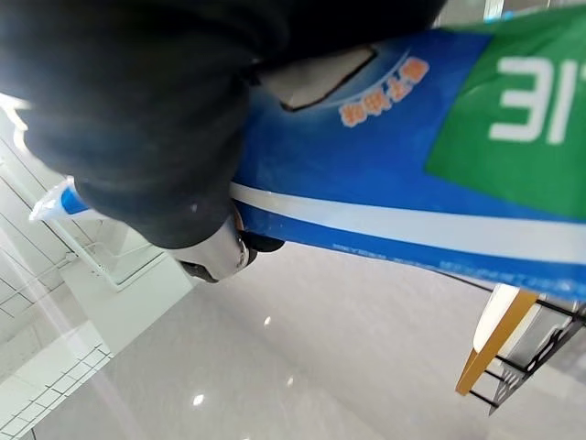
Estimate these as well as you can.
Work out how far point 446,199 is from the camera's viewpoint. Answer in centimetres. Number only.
9.1
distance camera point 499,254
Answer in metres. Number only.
0.074
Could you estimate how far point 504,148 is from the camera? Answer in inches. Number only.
3.1
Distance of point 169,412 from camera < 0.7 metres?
no
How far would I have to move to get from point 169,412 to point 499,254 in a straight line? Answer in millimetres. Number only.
1699
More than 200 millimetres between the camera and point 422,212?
no
